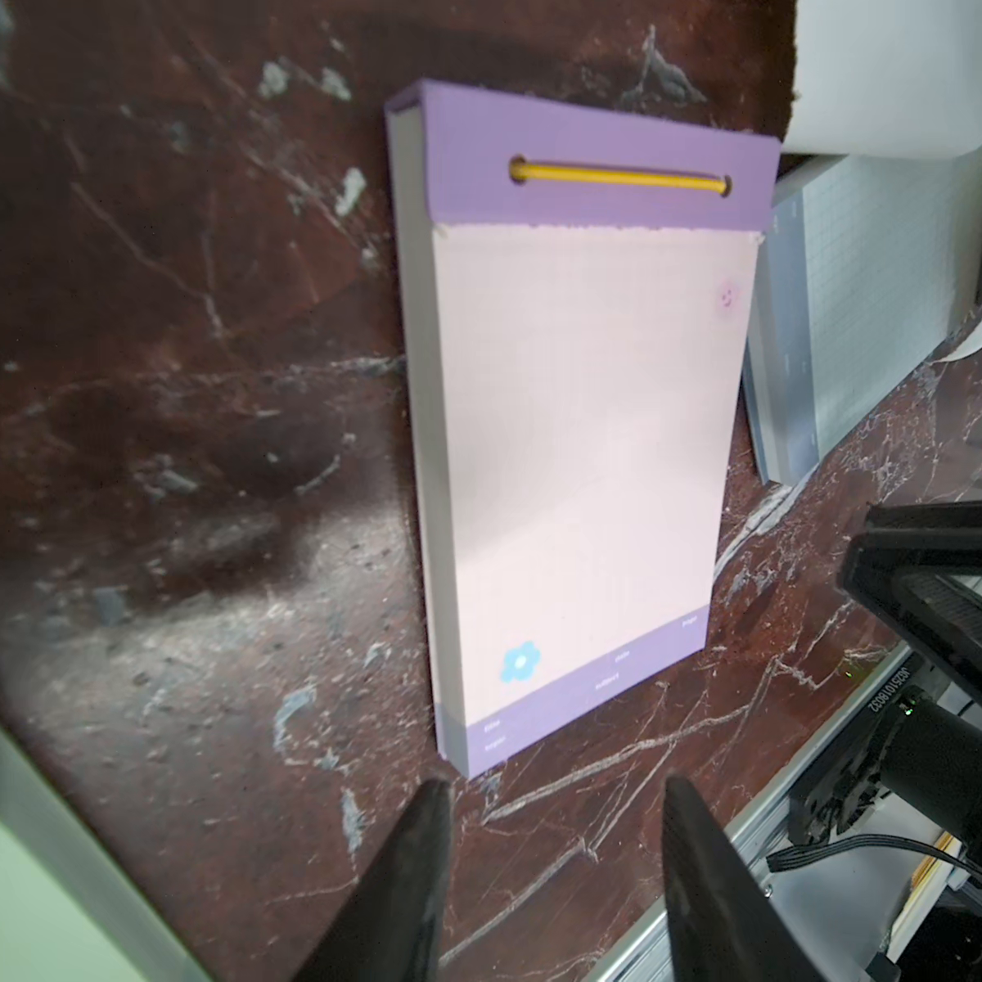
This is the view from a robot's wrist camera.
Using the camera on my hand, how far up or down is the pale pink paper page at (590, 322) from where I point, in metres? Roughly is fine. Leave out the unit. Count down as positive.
-0.06
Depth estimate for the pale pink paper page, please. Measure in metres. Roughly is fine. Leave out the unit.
0.12
